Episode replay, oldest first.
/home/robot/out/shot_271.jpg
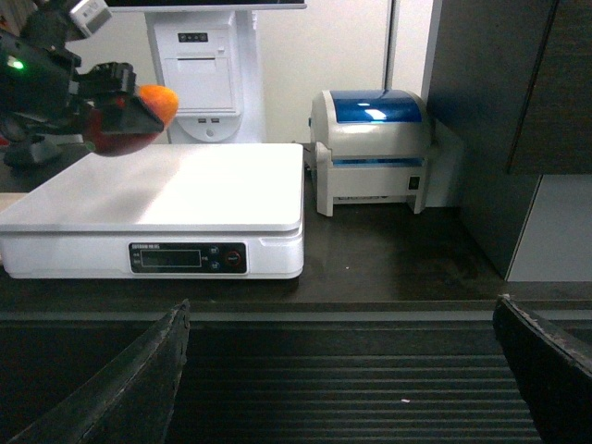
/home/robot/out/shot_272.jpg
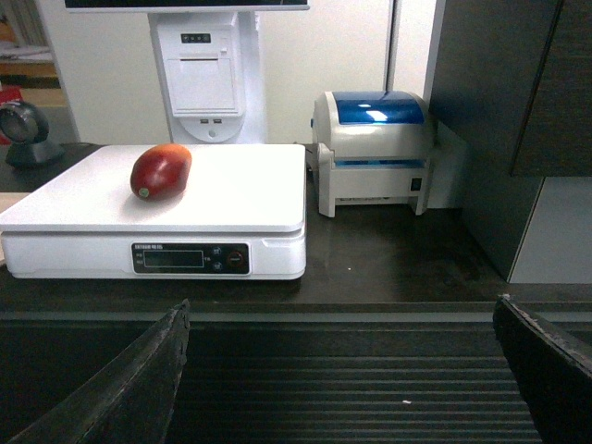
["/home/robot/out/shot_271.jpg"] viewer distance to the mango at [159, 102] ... 34.1 centimetres
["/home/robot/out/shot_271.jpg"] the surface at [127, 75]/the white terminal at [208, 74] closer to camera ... The surface at [127, 75]
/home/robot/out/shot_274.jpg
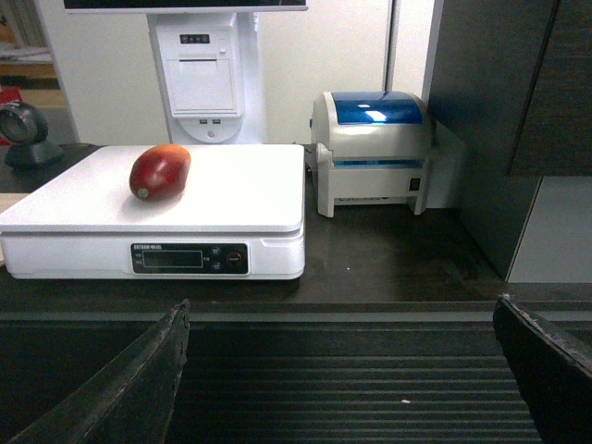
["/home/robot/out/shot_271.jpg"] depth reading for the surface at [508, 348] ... 9.2 centimetres
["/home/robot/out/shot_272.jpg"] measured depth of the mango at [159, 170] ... 41.7 centimetres
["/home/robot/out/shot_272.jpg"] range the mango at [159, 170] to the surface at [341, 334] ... 28.1 centimetres
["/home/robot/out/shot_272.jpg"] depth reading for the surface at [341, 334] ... 44.3 centimetres
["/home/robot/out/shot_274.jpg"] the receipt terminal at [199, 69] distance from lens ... 61.6 centimetres
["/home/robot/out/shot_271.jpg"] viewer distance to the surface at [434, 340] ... 45.1 centimetres
